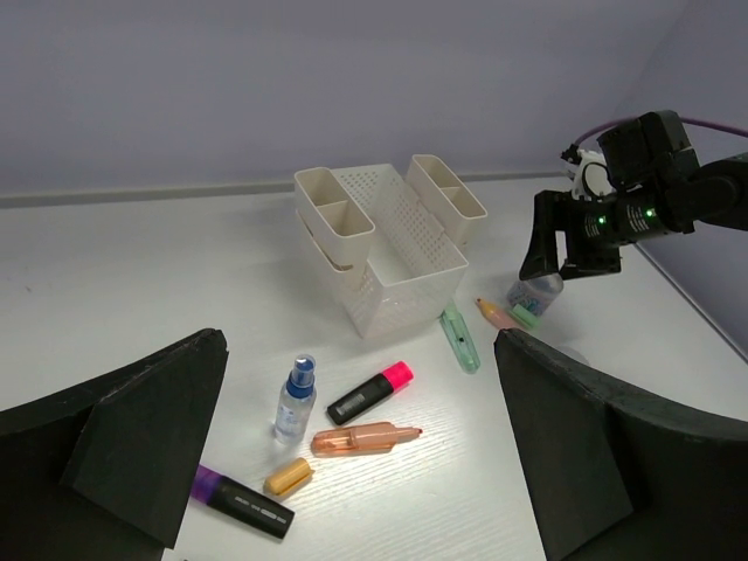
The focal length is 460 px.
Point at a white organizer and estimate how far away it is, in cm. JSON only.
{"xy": [403, 295], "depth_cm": 50.8}
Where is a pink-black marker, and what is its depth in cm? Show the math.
Pixel: (362, 397)
Edge pixels: (330, 418), (408, 368)
Span in pixels = √((408 − 330)² + (418 − 368)²) = 93 px
True span ≈ 10.5 cm
Depth = focal length × true span / span in pixels = 460 × 10.5 / 93 = 51.9 cm
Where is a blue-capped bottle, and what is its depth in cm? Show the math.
Pixel: (297, 392)
Edge pixels: (281, 396), (313, 402)
Span in pixels = √((313 − 281)² + (402 − 396)²) = 33 px
True span ≈ 2.8 cm
Depth = focal length × true span / span in pixels = 460 × 2.8 / 33 = 39.0 cm
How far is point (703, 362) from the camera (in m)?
0.667
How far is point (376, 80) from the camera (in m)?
0.658
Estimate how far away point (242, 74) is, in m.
0.583
